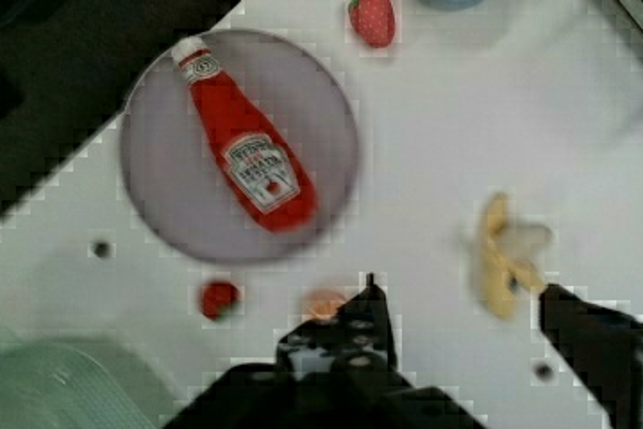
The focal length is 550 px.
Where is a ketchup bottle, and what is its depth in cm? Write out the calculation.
Location: (268, 183)
Edges: (179, 42), (297, 225)
Apparent size = √((297 − 179)² + (225 − 42)²) = 218 px
Actual size ≈ 22.6 cm
Distance = focal length × actual size / apparent size = 550 × 22.6 / 218 = 57.0 cm
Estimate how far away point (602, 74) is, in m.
0.624
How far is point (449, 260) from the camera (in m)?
0.608
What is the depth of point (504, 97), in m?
0.617
